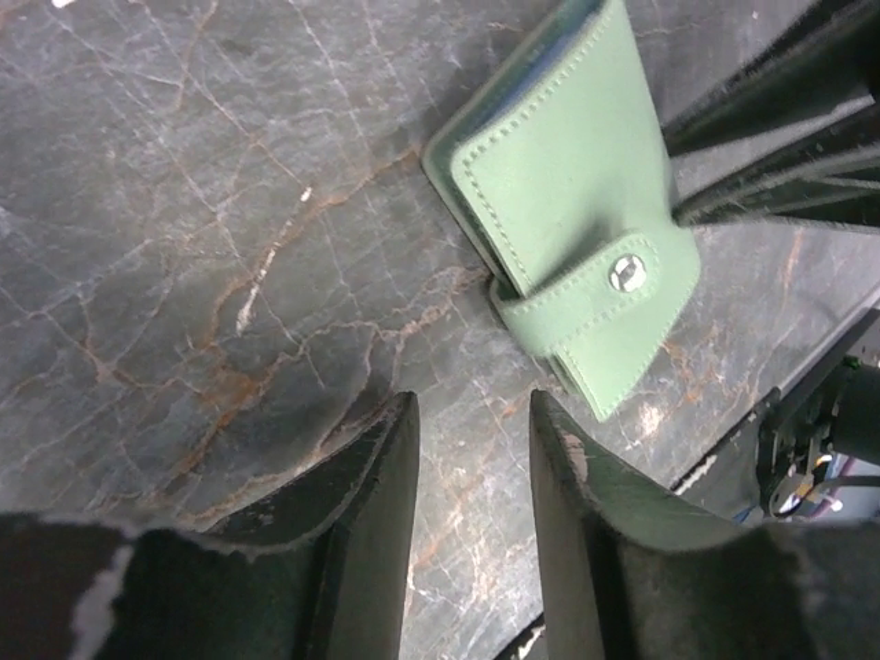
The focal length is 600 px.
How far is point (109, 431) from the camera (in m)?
0.107
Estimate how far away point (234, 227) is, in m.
0.115
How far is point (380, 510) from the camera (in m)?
0.090
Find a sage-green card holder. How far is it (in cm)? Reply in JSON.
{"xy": [545, 164], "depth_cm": 14.4}
